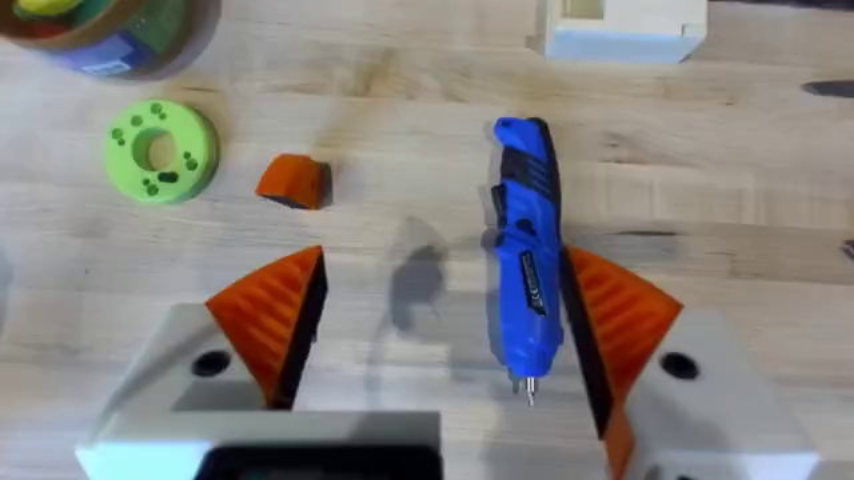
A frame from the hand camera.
Distance from the lime-green disc at column 170, row 184 to the small orange block at column 295, row 179?
1: 66.7 centimeters
2: 38.3 centimeters
3: 22.0 centimeters
4: 12.7 centimeters
Answer: 4
How far away from the viewer does the blue screwdriver sit?
1: 37.8 centimeters
2: 18.7 centimeters
3: 4.6 centimeters
4: 9.2 centimeters
Answer: 1
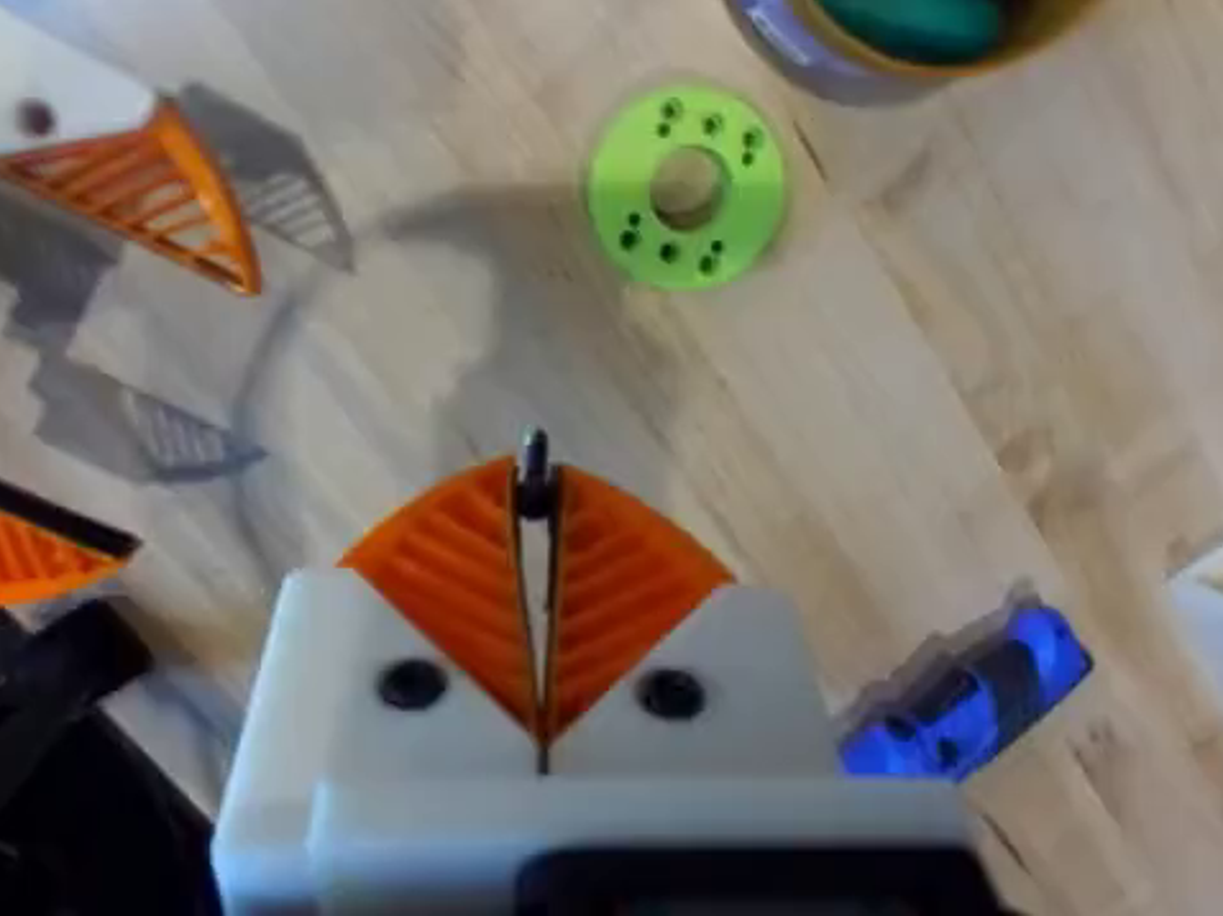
How far away from the viewer does the lime-green disc sit?
1: 42.9 centimeters
2: 26.2 centimeters
Answer: 1
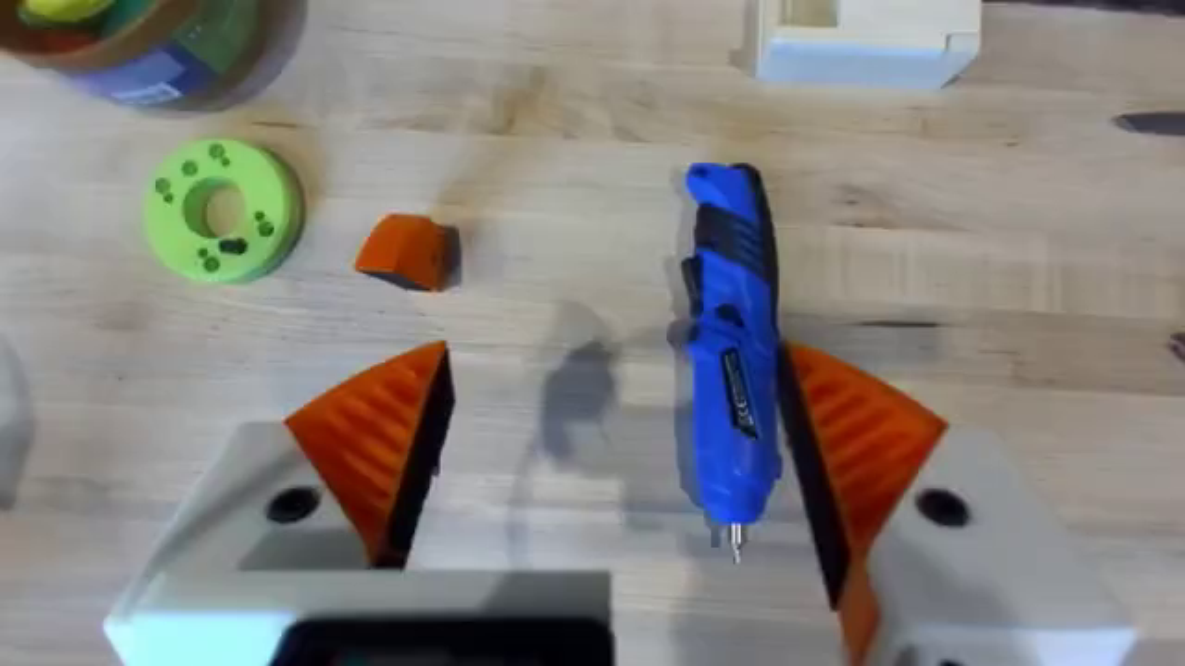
How far away from the viewer does the lime-green disc at column 232, row 258 sit?
1: 40.3 centimeters
2: 57.0 centimeters
Answer: 1
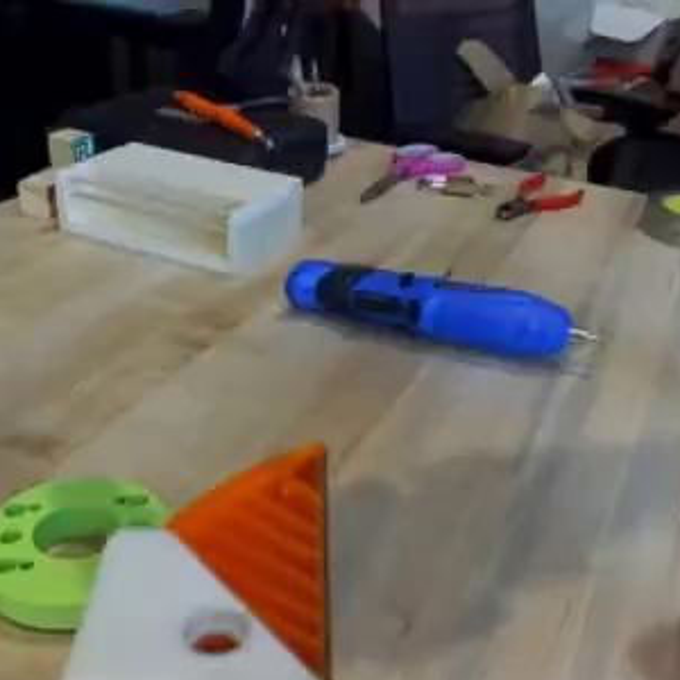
How far away from the viewer does the blue screwdriver sit?
1: 81.4 centimeters
2: 118.2 centimeters
3: 171.8 centimeters
4: 56.0 centimeters
Answer: 4
